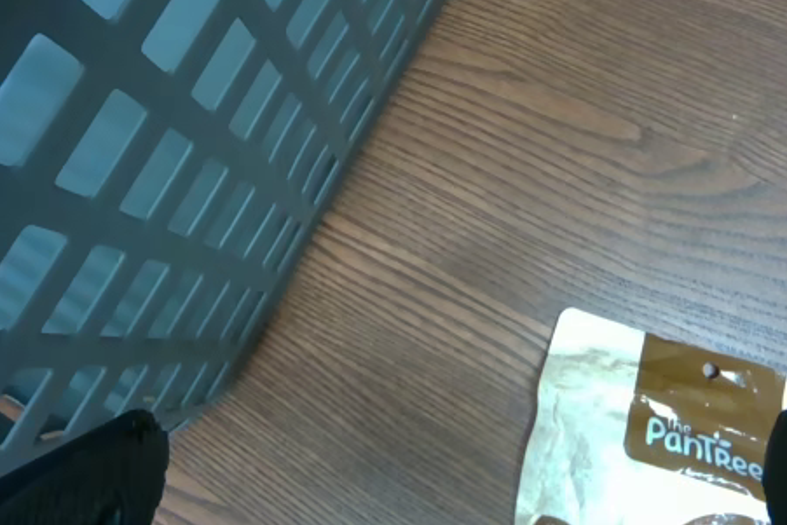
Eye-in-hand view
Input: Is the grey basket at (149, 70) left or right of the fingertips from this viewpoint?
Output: Left
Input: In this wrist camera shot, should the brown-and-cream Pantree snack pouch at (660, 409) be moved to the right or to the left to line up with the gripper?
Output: Left
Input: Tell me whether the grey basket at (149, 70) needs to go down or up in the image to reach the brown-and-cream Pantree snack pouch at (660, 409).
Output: Down
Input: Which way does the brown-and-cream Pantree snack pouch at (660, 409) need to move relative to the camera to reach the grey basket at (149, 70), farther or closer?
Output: Closer
